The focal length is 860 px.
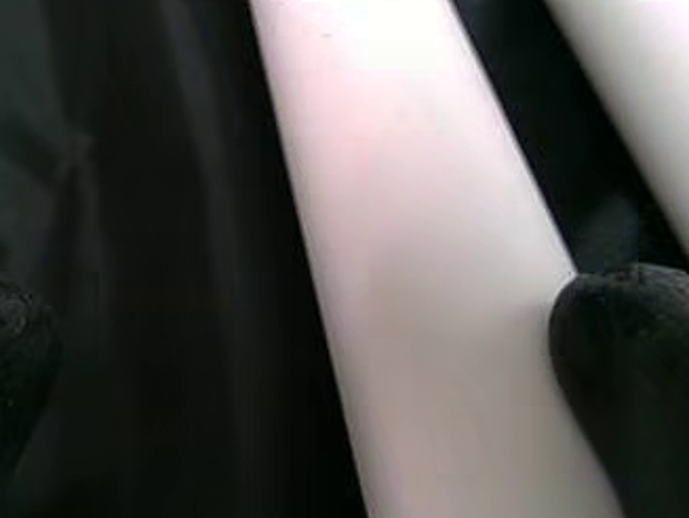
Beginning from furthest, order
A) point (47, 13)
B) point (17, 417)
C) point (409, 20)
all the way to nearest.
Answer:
1. point (47, 13)
2. point (409, 20)
3. point (17, 417)

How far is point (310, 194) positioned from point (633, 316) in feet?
0.178

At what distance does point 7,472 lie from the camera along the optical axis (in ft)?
0.270

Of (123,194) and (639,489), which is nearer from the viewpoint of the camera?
(639,489)

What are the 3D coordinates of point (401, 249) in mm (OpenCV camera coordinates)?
(7, -1, 113)

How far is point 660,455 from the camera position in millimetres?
83

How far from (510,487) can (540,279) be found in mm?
27

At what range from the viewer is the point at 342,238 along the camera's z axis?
0.118 m

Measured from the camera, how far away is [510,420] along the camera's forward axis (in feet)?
0.331

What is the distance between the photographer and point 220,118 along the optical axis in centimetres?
16.1

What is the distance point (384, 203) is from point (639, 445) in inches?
1.80

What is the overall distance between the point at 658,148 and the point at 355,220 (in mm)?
49

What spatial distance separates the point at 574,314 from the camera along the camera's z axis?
9.7cm

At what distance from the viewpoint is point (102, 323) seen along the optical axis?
0.142 metres

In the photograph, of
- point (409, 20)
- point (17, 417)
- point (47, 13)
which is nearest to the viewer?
point (17, 417)

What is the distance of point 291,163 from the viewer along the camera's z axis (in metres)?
0.134

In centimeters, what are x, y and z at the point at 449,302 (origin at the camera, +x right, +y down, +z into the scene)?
(1.2, 0.5, 10.8)

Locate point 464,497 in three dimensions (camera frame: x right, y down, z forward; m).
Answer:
(0.013, 0.027, 0.099)

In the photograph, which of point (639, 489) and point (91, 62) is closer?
point (639, 489)

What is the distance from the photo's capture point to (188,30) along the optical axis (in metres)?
0.170
